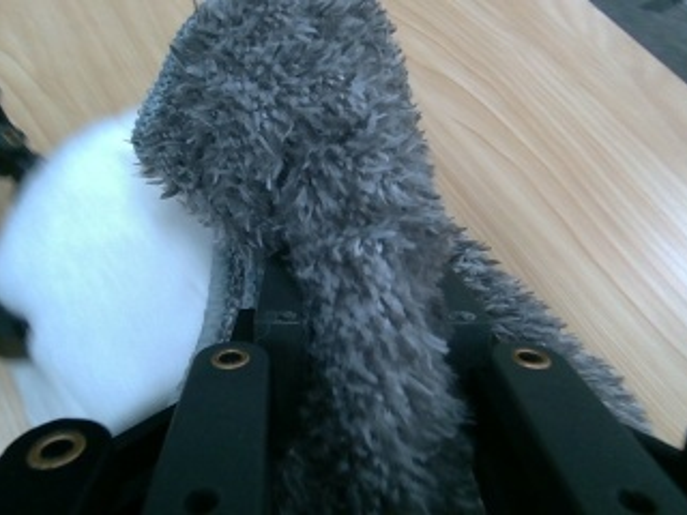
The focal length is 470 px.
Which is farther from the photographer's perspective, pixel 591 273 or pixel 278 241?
pixel 591 273

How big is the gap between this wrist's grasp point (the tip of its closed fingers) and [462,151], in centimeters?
18.4

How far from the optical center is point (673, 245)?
25.8 cm

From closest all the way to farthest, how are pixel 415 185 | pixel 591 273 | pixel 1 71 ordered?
pixel 415 185
pixel 591 273
pixel 1 71

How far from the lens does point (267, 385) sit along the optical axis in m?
0.064

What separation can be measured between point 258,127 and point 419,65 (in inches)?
9.24

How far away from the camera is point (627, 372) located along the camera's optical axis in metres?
0.229

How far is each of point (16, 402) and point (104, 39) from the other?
0.221 metres

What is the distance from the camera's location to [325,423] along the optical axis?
0.247 ft

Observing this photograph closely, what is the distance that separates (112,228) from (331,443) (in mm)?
88

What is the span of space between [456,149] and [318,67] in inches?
7.74

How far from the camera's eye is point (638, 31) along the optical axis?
47.71 inches

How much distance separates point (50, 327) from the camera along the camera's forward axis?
0.402 ft

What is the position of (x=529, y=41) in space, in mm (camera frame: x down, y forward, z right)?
(-139, 307, 119)

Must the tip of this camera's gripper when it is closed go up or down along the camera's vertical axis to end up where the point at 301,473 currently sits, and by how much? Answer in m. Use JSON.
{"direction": "down", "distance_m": 0.029}

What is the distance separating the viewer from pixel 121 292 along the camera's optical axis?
0.121 meters

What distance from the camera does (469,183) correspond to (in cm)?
26.4

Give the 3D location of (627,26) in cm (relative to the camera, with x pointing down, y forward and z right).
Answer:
(-58.3, 121.5, 71.5)

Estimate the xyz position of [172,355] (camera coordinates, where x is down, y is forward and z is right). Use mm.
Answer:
(20, 96, -36)

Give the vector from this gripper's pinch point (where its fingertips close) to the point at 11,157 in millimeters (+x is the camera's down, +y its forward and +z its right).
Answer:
(-41, 43, -118)

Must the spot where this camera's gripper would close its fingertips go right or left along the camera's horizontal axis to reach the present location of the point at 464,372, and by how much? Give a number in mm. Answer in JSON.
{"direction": "right", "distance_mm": 18}

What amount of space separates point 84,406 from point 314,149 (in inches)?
3.59

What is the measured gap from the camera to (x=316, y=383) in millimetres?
77

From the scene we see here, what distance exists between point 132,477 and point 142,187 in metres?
0.082

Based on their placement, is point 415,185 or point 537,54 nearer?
point 415,185

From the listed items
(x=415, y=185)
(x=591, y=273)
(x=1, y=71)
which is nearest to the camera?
(x=415, y=185)

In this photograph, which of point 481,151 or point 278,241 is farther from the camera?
point 481,151
